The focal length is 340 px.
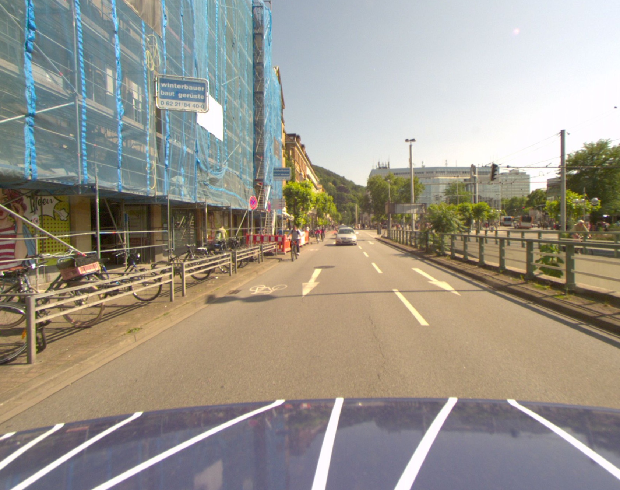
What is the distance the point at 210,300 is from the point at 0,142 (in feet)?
15.9

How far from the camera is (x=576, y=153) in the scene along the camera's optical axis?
2124 inches

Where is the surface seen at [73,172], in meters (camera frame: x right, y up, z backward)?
(-5.36, 1.67, -8.20)

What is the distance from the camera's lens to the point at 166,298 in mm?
8331

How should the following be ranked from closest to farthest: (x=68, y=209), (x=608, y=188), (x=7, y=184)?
(x=7, y=184) < (x=68, y=209) < (x=608, y=188)

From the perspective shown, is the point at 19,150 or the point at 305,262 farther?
the point at 305,262

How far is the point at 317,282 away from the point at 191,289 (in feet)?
11.7

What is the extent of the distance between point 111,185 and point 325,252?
46.1 ft

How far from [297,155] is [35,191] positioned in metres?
54.3

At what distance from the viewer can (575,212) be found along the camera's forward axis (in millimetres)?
32132

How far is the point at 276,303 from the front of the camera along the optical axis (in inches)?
311

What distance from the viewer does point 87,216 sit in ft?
37.1

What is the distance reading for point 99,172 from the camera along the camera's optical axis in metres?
8.99

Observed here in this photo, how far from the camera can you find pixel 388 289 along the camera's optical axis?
9.18m

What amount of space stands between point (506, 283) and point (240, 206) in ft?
49.4

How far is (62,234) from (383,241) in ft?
87.7

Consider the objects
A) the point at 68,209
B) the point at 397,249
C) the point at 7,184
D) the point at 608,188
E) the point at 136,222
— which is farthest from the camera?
the point at 608,188

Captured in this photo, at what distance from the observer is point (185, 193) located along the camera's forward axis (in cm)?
1355

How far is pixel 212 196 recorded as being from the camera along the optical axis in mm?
16085

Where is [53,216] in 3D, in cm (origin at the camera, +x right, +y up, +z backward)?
(-723, 83, -1029)

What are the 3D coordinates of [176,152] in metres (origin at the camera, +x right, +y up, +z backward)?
(-5.06, 3.57, -13.34)

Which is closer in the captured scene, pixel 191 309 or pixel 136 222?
pixel 191 309
